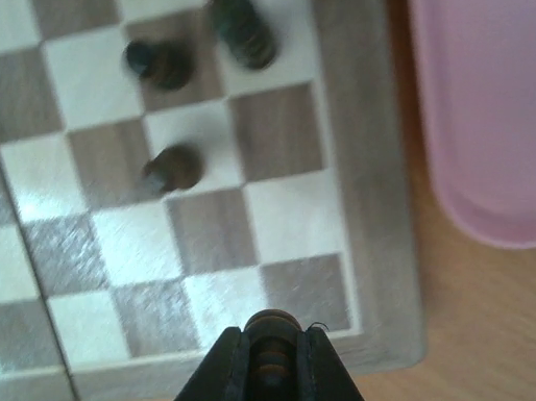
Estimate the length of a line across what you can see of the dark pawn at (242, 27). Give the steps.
Physical size ≈ 1.0 cm
Opposite edges: (222, 39), (260, 17)
Apparent size = √((260 - 222)² + (39 - 17)²) = 44 px
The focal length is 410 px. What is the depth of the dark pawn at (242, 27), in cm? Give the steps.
Depth = focal length · physical size / apparent size = 410 · 1.0 / 44 = 9.3 cm
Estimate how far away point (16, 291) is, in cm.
16.2
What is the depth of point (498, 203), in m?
0.161
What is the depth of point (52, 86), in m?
0.143
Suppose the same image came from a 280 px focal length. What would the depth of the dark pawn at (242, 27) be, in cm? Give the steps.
Depth = focal length · physical size / apparent size = 280 · 1.0 / 44 = 6.4 cm
